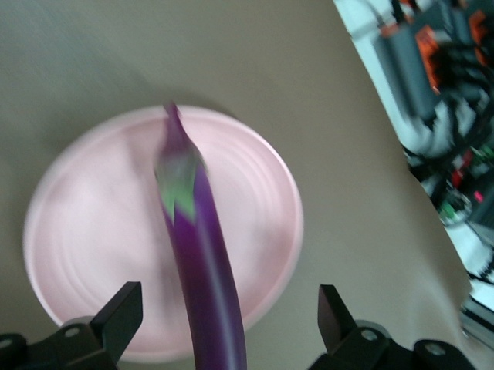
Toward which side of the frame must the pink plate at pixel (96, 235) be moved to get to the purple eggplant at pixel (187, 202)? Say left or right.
Right
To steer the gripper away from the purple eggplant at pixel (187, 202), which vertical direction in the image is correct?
Down
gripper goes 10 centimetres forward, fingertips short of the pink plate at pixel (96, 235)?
No
